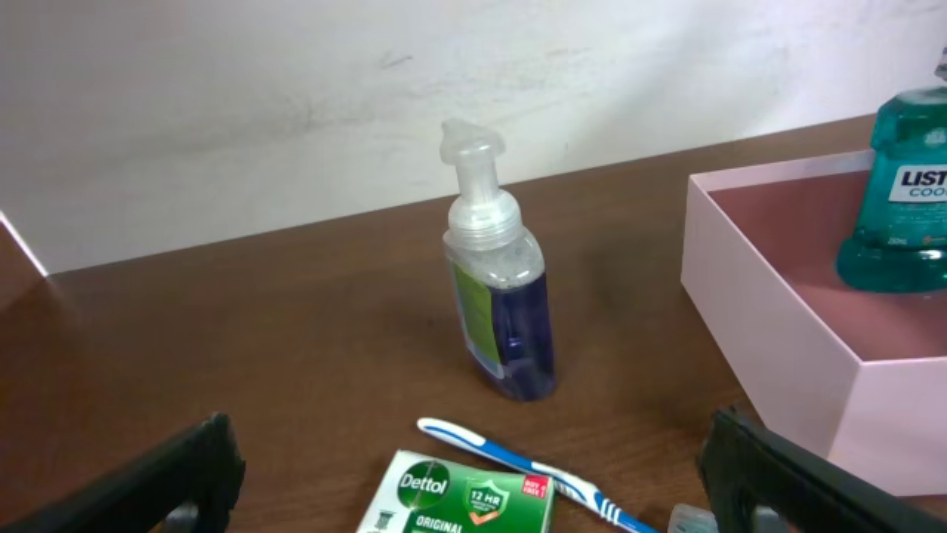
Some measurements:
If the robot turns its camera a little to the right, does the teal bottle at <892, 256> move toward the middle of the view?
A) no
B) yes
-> B
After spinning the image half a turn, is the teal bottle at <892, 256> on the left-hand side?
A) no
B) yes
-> B
